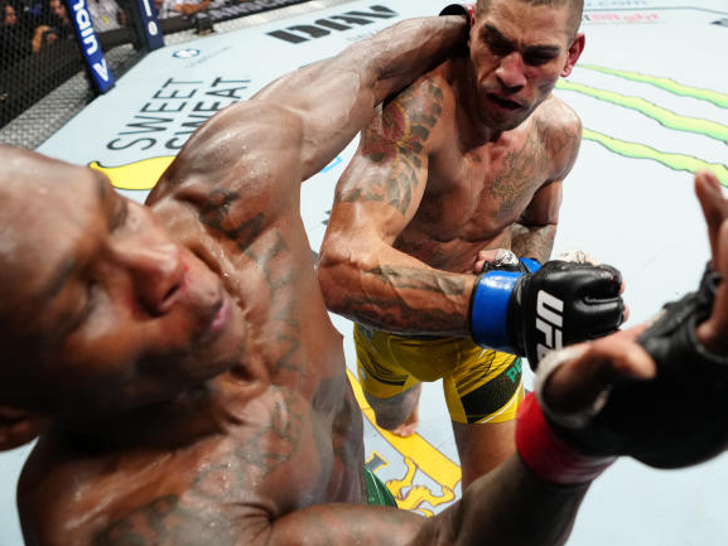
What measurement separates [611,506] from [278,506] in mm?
1679

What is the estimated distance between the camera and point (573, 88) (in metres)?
5.44

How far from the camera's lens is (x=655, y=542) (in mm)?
2191

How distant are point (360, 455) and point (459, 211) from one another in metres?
0.78

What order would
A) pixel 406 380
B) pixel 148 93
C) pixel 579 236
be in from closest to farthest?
pixel 406 380
pixel 579 236
pixel 148 93

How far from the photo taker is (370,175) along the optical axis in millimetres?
1624

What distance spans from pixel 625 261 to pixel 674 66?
3.08 m

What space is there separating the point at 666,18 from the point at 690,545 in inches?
252

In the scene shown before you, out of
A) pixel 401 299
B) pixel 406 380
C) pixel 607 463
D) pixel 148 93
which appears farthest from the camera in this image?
pixel 148 93

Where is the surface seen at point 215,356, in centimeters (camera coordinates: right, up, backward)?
(-20, -11, -90)

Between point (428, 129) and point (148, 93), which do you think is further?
point (148, 93)

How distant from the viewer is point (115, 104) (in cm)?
585

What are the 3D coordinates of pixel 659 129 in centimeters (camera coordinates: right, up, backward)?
(201, 99, -480)

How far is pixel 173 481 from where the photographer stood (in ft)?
3.05

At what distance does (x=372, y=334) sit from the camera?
81.9 inches

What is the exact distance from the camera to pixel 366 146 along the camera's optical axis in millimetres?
1711

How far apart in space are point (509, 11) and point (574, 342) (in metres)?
0.89

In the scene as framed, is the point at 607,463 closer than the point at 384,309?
Yes

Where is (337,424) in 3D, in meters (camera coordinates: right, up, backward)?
(-0.05, -0.29, -1.30)

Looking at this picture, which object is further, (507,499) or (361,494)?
(361,494)

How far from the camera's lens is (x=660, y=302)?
322 cm

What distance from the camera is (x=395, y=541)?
2.95ft

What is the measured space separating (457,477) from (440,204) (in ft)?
3.68
